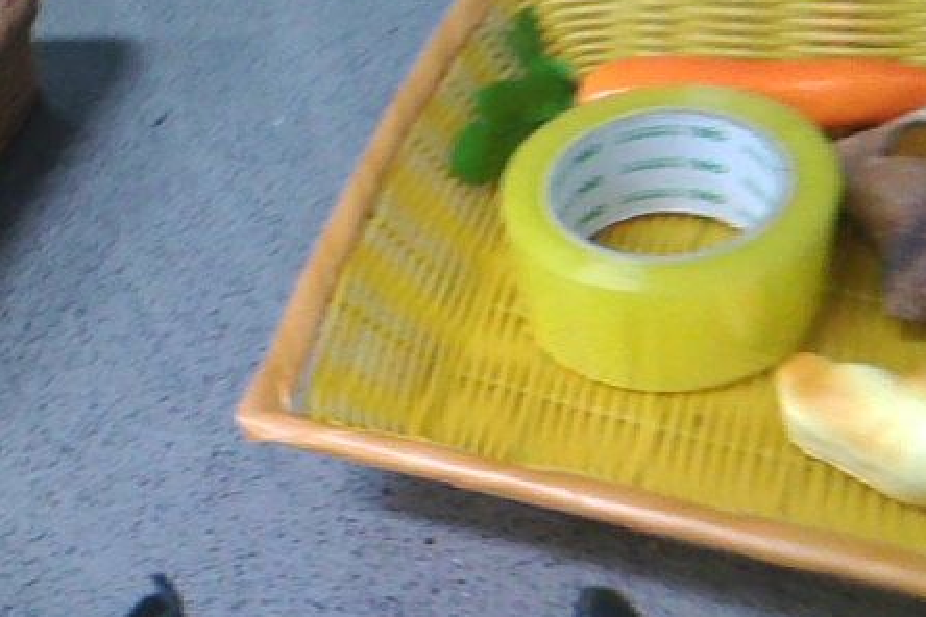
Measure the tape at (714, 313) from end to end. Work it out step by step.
Real span ≈ 10.2 cm
Endpoints: (509, 238), (831, 238)
Span in pixels = 831 - 509 = 322 px
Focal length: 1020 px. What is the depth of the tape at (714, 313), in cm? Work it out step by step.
Depth = focal length × real span / span in pixels = 1020 × 10.2 / 322 = 32.3 cm
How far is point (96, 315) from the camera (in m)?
0.462
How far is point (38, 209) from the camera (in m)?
0.524
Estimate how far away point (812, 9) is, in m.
0.413
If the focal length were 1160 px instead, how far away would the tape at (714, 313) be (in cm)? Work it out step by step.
Depth = focal length × real span / span in pixels = 1160 × 10.2 / 322 = 36.7 cm
